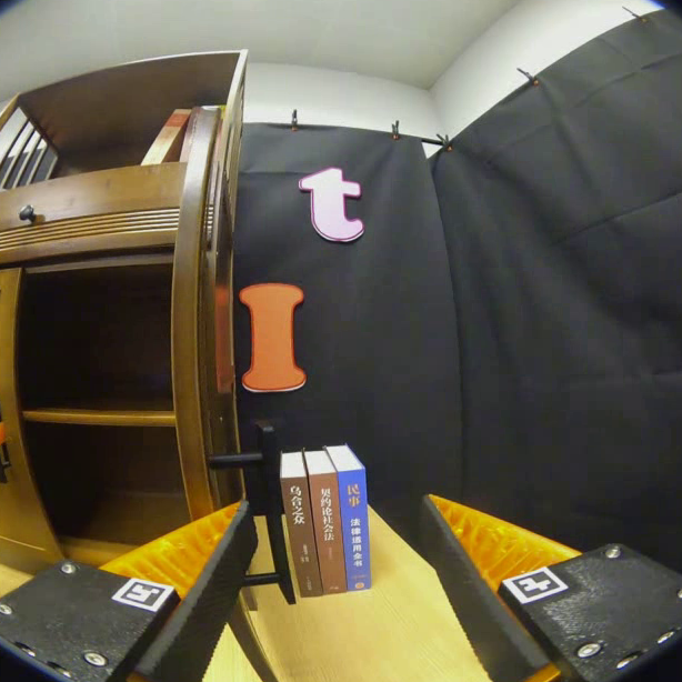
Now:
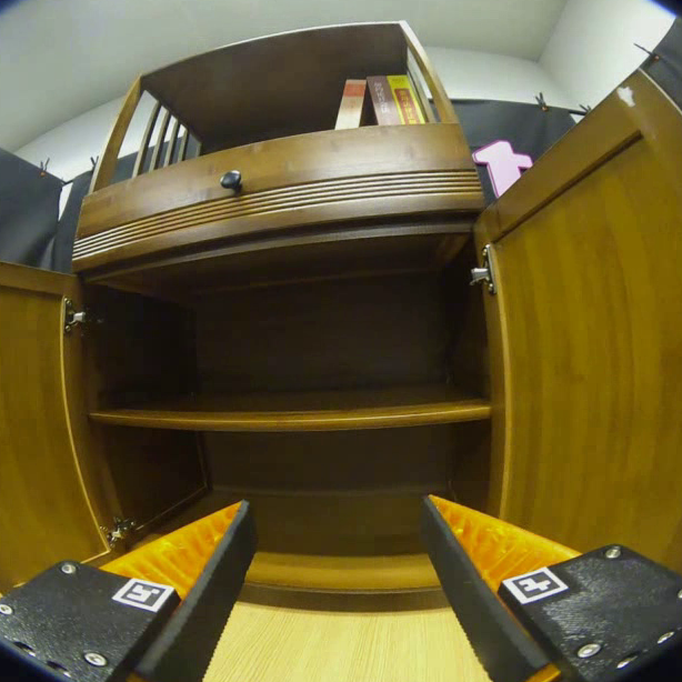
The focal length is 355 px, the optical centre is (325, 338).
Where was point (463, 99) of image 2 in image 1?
[318, 125]
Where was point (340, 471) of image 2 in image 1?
[137, 475]
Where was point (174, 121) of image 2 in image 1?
[37, 136]
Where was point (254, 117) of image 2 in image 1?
[103, 136]
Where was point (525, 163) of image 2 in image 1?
[353, 191]
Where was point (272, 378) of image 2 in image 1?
[76, 385]
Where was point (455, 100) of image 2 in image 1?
[304, 127]
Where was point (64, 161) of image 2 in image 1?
out of view
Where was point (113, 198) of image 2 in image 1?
out of view
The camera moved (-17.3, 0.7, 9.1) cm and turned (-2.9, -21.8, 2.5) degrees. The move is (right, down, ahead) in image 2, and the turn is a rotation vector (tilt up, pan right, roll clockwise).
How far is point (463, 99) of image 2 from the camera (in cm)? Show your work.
Match in image 1: (318, 125)
Lens distortion: too large to triangulate
Depth by eye ≈ 92.0 cm
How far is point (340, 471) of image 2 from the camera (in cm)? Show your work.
Match in image 1: (137, 475)
Lens distortion: too large to triangulate
Depth by eye ≈ 76.1 cm
